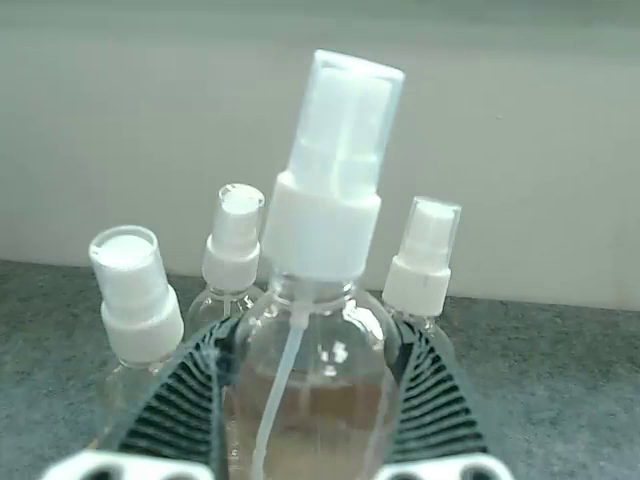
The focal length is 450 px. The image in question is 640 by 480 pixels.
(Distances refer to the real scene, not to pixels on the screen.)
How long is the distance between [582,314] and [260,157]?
0.296 meters

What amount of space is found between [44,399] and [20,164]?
0.230 m

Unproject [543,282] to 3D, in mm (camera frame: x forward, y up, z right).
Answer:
(391, -36, 183)

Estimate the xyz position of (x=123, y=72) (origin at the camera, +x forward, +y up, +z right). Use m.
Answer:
(0.357, 0.133, -0.164)

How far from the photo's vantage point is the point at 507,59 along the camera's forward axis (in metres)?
0.329

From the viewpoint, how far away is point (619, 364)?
0.316 m

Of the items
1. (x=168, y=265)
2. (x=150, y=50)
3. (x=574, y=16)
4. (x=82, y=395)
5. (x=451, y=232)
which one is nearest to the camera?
(x=451, y=232)

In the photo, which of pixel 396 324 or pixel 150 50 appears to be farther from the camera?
pixel 150 50

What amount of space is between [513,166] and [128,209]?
0.327 meters

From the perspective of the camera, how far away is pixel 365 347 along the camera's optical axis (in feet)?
0.349

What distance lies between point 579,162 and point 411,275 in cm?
26.1

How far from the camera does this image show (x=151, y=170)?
1.263 ft

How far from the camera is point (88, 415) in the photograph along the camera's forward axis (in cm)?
25.5

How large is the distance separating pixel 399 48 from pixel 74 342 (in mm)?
314

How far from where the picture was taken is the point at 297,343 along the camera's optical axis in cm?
10.3

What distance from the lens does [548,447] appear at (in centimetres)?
24.6

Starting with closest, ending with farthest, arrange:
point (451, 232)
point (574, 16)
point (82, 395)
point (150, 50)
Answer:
point (451, 232) < point (82, 395) < point (574, 16) < point (150, 50)

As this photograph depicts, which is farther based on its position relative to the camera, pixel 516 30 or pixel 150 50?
pixel 150 50

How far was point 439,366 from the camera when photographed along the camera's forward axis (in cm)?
9.8

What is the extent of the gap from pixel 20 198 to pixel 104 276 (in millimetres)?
361

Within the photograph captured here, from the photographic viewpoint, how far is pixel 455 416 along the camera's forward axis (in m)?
0.086

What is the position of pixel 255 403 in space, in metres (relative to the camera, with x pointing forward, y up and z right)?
(0.106, -0.038, -0.018)
